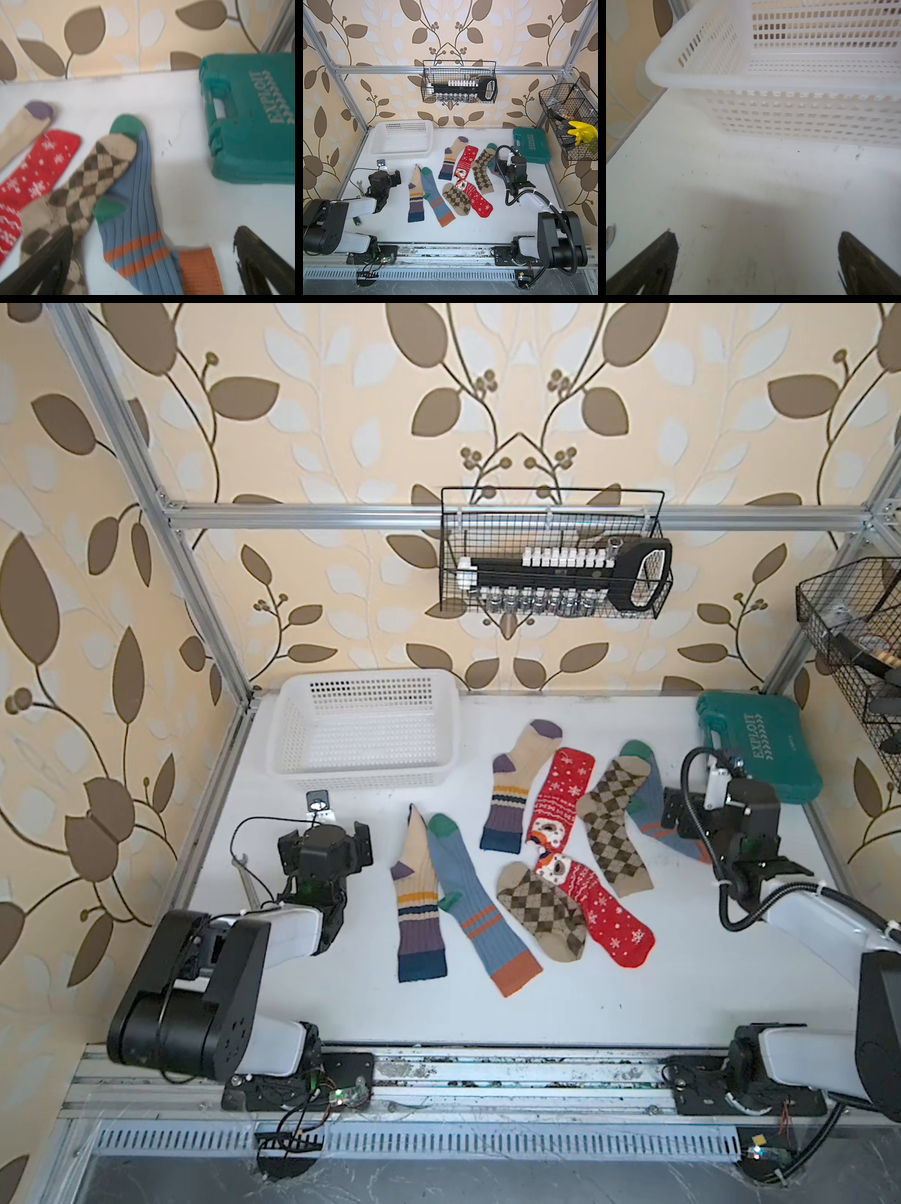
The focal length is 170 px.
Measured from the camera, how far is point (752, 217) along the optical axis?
0.167m

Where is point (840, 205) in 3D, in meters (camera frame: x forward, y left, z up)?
(0.162, -0.087, -0.054)

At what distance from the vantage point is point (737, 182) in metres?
0.189

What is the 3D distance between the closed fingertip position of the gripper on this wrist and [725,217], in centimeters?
8.2

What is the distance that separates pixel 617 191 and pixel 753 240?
6.94 inches

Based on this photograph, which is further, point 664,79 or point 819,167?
point 819,167

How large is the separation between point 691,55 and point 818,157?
7.22 inches

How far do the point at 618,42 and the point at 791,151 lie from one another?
298 millimetres

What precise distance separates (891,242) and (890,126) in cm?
9.7

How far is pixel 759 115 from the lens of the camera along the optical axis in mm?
172

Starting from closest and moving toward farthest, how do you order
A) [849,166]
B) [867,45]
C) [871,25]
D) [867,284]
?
[867,284], [849,166], [871,25], [867,45]

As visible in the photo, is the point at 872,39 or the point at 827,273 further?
the point at 872,39

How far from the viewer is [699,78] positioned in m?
0.134

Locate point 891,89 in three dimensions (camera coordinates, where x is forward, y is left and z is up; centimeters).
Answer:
(10.6, -9.1, 3.6)

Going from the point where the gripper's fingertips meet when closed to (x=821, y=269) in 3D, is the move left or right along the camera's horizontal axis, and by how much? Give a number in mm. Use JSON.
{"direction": "right", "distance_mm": 55}

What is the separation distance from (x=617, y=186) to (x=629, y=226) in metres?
0.057

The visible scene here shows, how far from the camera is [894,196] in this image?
0.526 ft

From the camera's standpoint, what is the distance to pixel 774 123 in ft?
0.596

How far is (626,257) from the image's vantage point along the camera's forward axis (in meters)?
0.162

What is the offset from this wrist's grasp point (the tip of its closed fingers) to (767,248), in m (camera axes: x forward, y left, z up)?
(0.055, -0.011, -0.036)

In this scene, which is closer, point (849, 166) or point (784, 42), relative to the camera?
point (849, 166)

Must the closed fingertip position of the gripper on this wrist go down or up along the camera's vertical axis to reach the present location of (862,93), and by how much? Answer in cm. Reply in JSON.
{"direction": "up", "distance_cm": 8.5}

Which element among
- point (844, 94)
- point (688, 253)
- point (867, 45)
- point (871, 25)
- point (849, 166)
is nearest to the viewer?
point (844, 94)

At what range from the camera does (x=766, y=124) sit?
0.186 meters

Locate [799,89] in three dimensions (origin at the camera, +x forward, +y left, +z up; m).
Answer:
(0.119, -0.033, 0.039)

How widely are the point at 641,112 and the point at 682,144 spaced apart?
0.467 ft

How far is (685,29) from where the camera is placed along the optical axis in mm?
183
